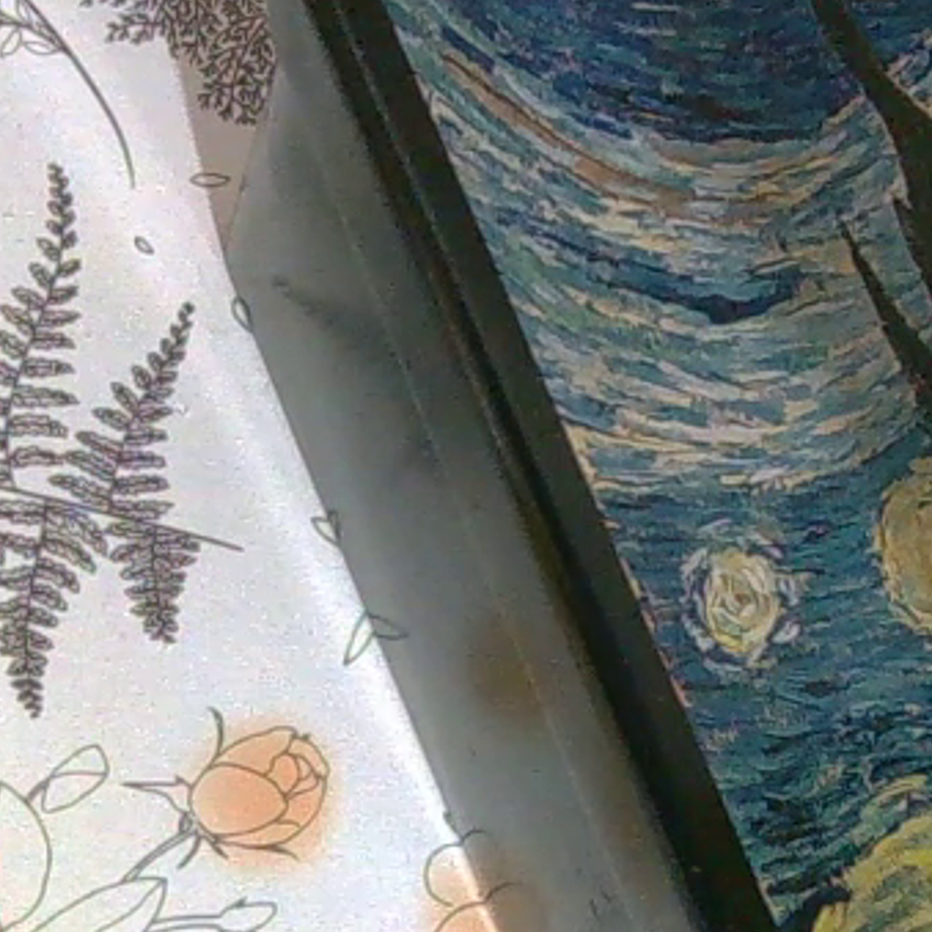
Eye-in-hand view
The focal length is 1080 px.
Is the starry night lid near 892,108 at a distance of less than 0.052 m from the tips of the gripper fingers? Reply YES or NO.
NO
